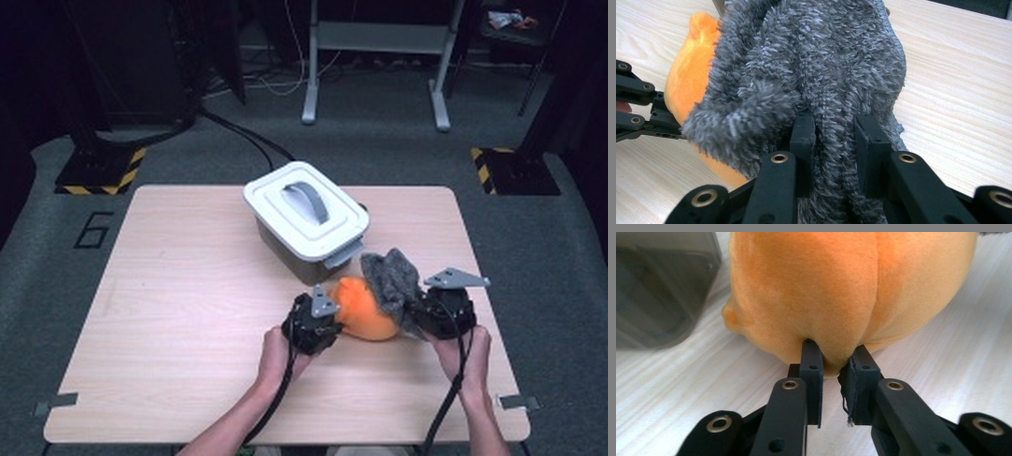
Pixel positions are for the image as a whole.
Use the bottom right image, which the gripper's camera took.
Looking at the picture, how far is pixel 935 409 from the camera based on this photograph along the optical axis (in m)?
0.139

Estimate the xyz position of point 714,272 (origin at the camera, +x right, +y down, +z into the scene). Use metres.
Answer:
(-0.098, -0.070, 0.198)

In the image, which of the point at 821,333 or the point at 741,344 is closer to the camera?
the point at 821,333

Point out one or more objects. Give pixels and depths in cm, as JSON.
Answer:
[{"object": "orange plush", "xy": [840, 292], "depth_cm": 8.6}]

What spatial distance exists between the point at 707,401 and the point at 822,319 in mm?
108

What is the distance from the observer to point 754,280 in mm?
86

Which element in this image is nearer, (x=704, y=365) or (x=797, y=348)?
(x=797, y=348)

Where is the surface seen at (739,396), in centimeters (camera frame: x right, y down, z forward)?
(-5.2, 3.7, 14.1)

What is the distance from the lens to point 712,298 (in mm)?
187

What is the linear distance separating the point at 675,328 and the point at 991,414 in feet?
0.766

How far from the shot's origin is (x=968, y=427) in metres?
0.053

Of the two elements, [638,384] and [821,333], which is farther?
[638,384]

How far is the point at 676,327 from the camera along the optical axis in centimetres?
15.2

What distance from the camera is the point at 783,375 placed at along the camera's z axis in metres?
0.149

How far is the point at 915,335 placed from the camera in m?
0.170

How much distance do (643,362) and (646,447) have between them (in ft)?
0.210

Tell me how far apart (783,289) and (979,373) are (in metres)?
0.159

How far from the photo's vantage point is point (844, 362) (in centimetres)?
9.3
